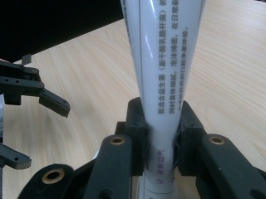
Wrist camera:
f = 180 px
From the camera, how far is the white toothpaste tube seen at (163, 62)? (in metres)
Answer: 0.064
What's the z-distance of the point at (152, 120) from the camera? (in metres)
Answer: 0.077
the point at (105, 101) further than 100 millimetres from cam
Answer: yep
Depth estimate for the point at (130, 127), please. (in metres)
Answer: 0.075
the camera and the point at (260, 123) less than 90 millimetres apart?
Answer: nope
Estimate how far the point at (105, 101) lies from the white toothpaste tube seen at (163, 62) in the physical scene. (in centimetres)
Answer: 22.3
